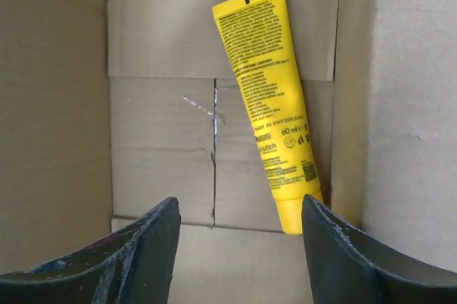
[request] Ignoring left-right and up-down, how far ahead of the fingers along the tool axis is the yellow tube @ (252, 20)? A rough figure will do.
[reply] 11 centimeters.
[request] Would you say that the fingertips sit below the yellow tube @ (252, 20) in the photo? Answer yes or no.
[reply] Yes.
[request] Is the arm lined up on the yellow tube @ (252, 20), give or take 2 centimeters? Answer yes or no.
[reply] No.
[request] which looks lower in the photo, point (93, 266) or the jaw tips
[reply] Point (93, 266).
